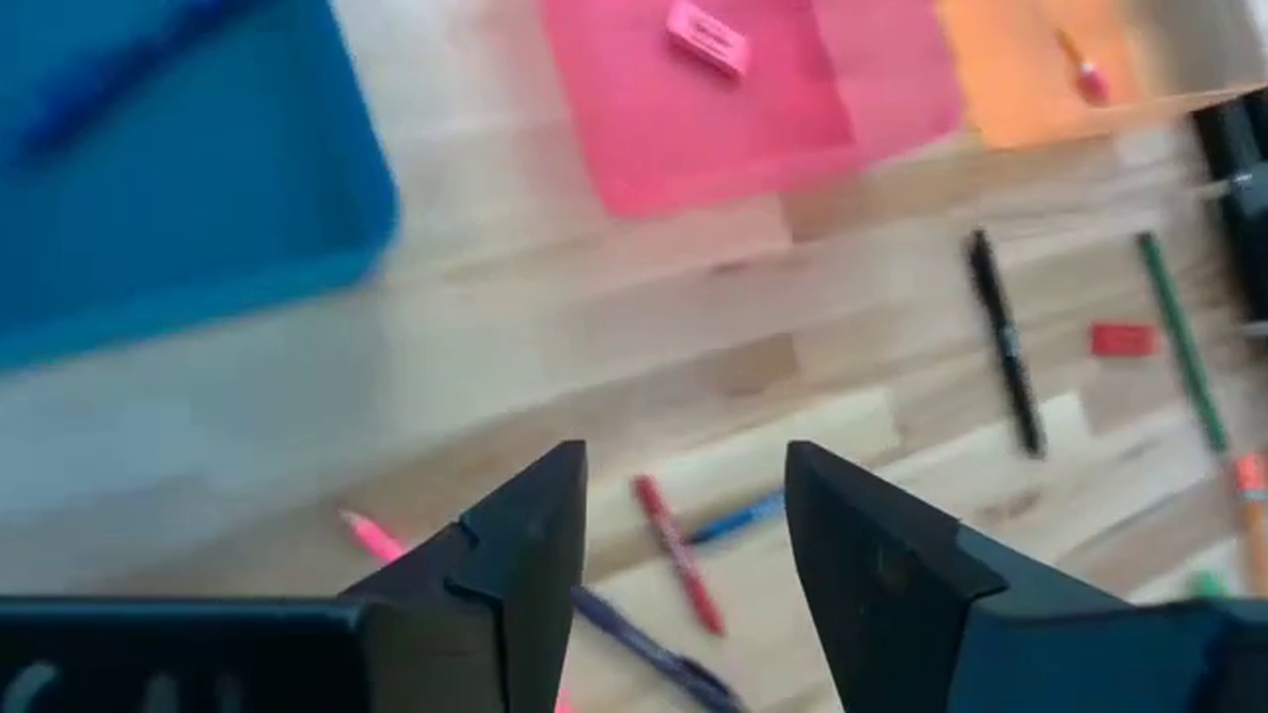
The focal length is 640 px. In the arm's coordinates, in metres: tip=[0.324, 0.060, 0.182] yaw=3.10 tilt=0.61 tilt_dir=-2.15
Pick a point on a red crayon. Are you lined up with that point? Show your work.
Red crayon: at (644, 484)
Where the gripper would land if lowered straight down: (519, 471)
Gap right in the image ~ 0.060 m
Gap up in the image ~ -0.006 m
Image right, in the arm's axes = (cos(yaw), sin(yaw)) = (cos(3.10), sin(3.10)) = (-0.999, 0.042)
Image up, in the arm's axes = (-sin(yaw), cos(yaw)) = (-0.042, -0.999)
Move = gap right * image right + gap up * image up = 0.060 * (-0.999, 0.042) + (-0.006) * (-0.042, -0.999) = (-0.060, 0.009) m
Goal = tip + move = (0.324, 0.060) + (-0.060, 0.009) = (0.264, 0.069) m
Distance to move = sqrt((-0.060)**2 + 0.009**2) = 0.061 m
Lined up (within 0.02 m)? 0.061 >= 0.02, so no
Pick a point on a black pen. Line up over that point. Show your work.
Black pen: at (987, 286)
Where the gripper would land if lowered straight down: (519, 471)
Gap right in the image ~ 0.285 m
Gap up in the image ~ 0.111 m
Image right, in the arm's axes = (cos(yaw), sin(yaw)) = (cos(3.10), sin(3.10)) = (-0.999, 0.042)
Image up, in the arm's axes = (-sin(yaw), cos(yaw)) = (-0.042, -0.999)
Move = gap right * image right + gap up * image up = 0.285 * (-0.999, 0.042) + 0.111 * (-0.042, -0.999) = (-0.289, -0.099) m
Goal = tip + move = (0.324, 0.060) + (-0.289, -0.099) = (0.035, -0.039) m
Distance to move = sqrt((-0.289)**2 + (-0.099)**2) = 0.305 m
Lined up before the move (within 0.02 m)? 0.305 >= 0.02, so no
